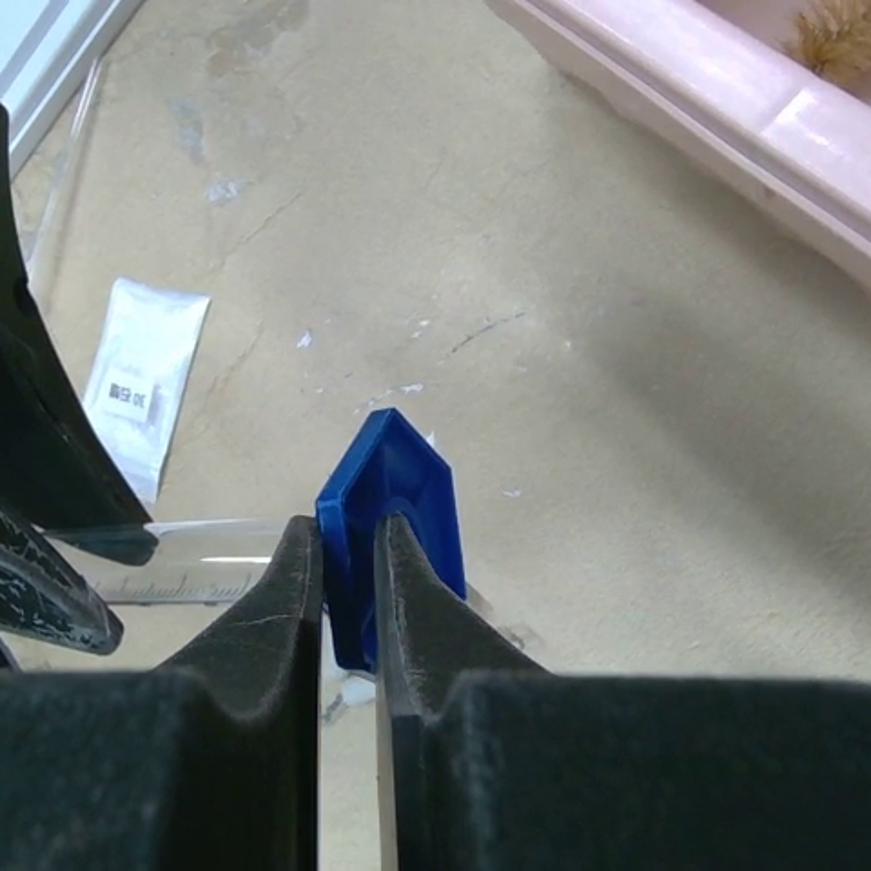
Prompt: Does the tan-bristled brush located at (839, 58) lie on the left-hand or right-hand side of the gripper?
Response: Horizontally, the tan-bristled brush located at (839, 58) is offset from the gripper to the right.

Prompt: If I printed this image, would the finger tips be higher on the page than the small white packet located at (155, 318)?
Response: No.

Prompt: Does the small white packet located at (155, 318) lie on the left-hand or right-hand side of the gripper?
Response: Horizontally, the small white packet located at (155, 318) is offset from the gripper to the left.

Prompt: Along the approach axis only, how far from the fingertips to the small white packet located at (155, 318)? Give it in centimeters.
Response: Along the tool axis, the small white packet located at (155, 318) sits beyond the tool tip by 19.4 cm.

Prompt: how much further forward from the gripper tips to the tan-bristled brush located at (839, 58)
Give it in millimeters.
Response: Measured along the approach axis, the fingertips are short of the tan-bristled brush located at (839, 58) by 149 mm.

